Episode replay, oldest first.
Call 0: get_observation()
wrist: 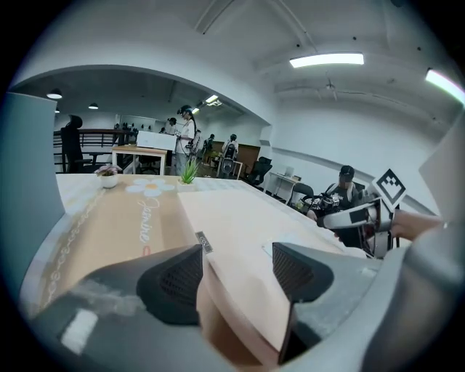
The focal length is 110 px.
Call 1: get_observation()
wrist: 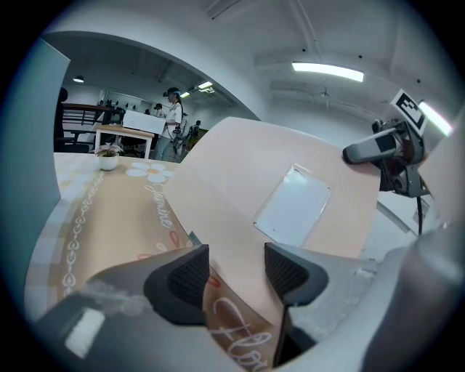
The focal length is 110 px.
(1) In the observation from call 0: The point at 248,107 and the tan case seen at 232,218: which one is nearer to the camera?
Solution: tan case seen at 232,218
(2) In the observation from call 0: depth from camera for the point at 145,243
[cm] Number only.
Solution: 14
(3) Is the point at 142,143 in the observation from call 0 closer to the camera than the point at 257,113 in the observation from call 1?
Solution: Yes.
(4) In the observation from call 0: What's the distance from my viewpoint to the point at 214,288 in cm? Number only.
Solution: 10
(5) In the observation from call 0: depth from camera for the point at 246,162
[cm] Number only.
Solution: 400
